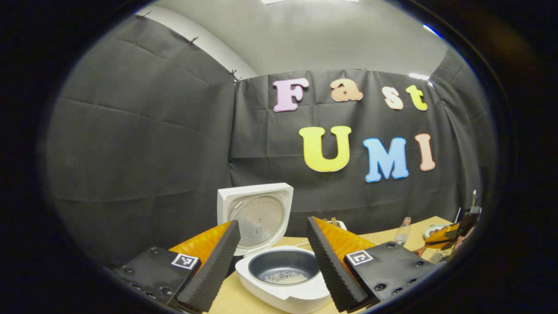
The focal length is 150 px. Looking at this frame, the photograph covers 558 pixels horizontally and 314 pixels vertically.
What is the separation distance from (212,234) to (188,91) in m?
1.01

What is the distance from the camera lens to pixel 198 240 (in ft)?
0.30

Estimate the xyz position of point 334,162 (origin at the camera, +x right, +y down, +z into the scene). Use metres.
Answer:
(0.361, 0.044, 0.934)

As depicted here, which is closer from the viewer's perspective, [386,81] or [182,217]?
[182,217]

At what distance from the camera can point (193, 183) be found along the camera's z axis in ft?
2.61

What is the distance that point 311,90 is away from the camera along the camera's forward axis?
110.0 centimetres

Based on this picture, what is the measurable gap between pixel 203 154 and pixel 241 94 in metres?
0.77

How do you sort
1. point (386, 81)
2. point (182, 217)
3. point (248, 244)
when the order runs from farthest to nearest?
point (386, 81), point (182, 217), point (248, 244)

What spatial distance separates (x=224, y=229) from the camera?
12.2 cm

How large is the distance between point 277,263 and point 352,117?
107.0 cm

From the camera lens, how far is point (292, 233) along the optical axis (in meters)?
0.92

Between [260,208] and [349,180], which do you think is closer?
[260,208]

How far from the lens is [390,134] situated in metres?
0.85

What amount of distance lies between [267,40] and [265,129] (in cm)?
219.9

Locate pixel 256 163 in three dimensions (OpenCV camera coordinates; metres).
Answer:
(-0.162, 0.057, 1.083)

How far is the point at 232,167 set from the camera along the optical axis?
1125mm

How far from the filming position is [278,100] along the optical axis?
1.17 m

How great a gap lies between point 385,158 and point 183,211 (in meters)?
1.32

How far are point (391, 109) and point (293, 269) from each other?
127.7 cm

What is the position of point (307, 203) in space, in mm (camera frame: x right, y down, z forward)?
(187, 343, 939)

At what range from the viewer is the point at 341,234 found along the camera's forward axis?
105 mm

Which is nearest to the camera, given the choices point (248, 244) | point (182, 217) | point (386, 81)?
point (248, 244)

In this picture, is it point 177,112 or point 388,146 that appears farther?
point 388,146
